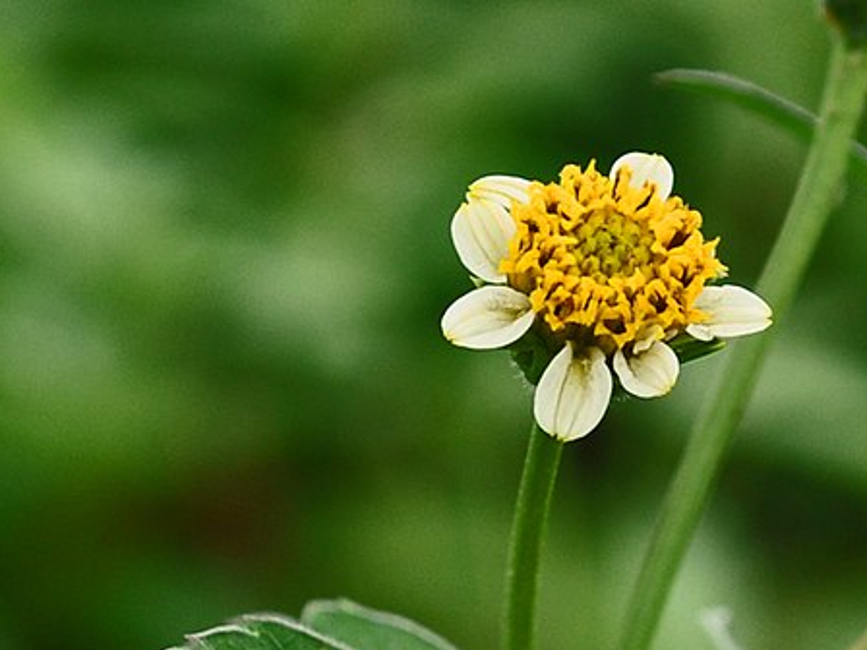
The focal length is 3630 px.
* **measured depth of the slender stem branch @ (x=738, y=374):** 16.1cm.
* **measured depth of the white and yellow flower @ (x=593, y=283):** 14.8cm.
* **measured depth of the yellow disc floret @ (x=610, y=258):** 14.9cm.
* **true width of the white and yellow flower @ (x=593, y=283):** 1.3cm.
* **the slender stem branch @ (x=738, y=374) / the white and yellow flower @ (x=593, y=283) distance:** 1.5cm.
